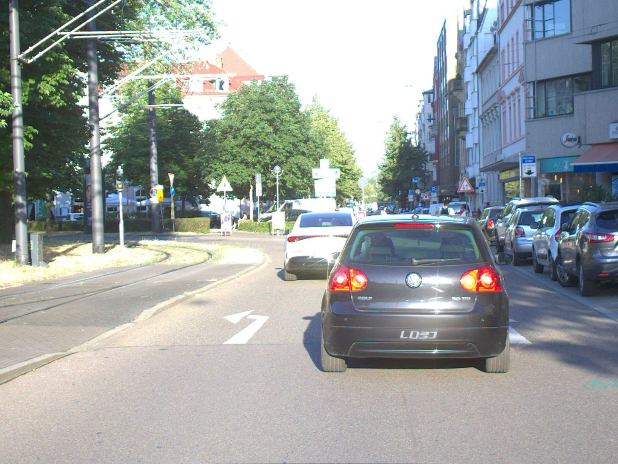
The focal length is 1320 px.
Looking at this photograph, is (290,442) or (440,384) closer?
(290,442)

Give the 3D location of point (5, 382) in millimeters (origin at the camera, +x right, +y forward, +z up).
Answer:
(-2650, 11605, -1307)

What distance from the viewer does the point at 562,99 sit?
67617 millimetres

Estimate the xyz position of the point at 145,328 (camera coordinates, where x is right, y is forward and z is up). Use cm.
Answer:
(-217, 1760, -127)

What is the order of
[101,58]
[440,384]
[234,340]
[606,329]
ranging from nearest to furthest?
[440,384] < [234,340] < [606,329] < [101,58]

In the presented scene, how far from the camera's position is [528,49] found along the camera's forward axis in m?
74.9

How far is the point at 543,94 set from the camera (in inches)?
2675

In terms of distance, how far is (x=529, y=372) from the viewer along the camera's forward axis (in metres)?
12.4

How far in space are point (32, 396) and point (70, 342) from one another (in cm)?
457

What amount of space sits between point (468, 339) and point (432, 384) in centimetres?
80

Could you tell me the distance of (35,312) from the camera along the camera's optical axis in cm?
1983

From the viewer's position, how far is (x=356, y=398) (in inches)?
434

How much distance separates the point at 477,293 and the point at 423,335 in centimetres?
64

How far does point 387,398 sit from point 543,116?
58.8 m

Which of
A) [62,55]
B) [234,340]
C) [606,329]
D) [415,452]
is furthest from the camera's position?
[62,55]

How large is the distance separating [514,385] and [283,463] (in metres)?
3.88

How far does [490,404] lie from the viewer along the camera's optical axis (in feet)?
34.5

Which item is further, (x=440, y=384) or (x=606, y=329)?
(x=606, y=329)

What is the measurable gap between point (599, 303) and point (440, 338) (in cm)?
1069

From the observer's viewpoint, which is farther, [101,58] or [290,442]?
[101,58]

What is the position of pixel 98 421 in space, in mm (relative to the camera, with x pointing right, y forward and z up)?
(-1557, 9814, -1394)

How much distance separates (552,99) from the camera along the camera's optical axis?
2661 inches

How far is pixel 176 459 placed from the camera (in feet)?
27.3
